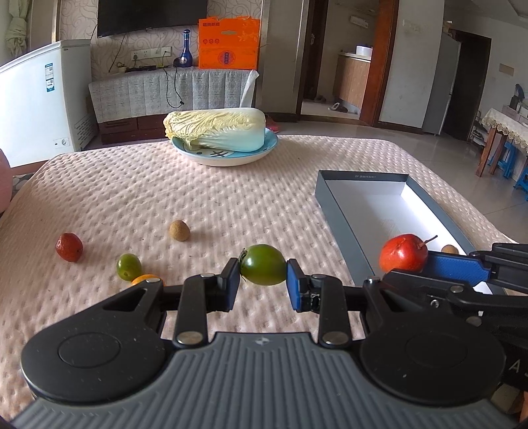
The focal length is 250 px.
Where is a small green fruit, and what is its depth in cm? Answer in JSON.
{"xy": [129, 266], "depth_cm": 20.8}
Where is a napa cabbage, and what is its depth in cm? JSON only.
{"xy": [216, 129], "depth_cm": 41.4}
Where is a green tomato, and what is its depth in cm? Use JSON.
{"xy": [263, 264], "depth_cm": 14.4}
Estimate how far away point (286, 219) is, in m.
0.32
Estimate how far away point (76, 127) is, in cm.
128.6
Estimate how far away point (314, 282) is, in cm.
10.9
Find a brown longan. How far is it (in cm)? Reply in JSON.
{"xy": [179, 230], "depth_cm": 26.0}
